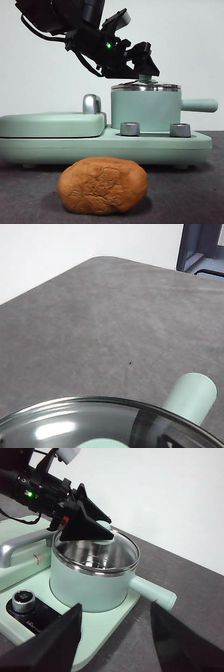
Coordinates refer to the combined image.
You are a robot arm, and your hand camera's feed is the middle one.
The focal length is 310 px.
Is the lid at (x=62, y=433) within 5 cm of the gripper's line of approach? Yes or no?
Yes
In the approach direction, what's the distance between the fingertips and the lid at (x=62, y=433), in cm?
Only counting the approach direction, the lid at (x=62, y=433) is forward of the fingertip plane by 6.0 cm.
